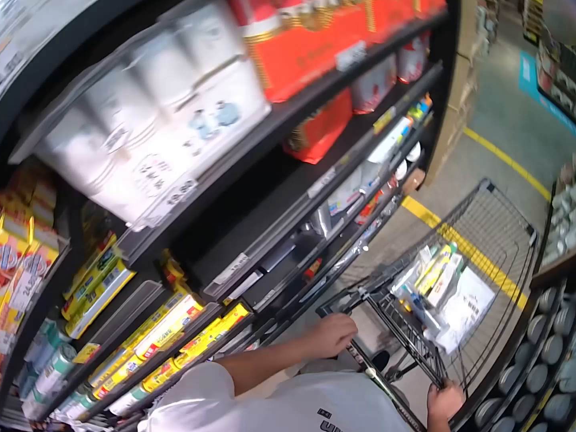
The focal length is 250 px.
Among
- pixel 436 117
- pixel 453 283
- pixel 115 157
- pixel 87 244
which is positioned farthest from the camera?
pixel 436 117

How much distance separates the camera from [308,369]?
1.969 feet

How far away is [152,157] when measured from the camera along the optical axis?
10.32 inches

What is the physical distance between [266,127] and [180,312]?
464 mm

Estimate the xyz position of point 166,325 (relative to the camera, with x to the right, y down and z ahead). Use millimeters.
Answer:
(-294, 270, 507)

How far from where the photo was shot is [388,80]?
679 mm

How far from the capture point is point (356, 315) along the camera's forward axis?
49.51 inches

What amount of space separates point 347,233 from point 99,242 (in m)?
0.950

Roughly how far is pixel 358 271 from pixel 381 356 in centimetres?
54.3

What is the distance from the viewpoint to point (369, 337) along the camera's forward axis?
1.278 m

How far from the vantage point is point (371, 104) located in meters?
0.673

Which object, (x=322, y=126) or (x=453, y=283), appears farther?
(x=453, y=283)

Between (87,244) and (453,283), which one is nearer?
(87,244)

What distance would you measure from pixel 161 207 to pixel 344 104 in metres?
0.536

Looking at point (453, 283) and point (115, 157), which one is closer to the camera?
point (115, 157)

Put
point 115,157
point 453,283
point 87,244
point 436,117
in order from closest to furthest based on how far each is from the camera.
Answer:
point 115,157, point 87,244, point 453,283, point 436,117

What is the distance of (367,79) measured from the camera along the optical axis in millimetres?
611

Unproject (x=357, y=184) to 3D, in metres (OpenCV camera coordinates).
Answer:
(0.236, -0.106, 0.809)

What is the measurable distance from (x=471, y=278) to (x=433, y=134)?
78.6 centimetres

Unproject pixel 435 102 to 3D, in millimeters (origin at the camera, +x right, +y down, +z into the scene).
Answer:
(696, -528, 907)

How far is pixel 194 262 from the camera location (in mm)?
596

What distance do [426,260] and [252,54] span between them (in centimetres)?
91.5

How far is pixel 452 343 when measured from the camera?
0.639m
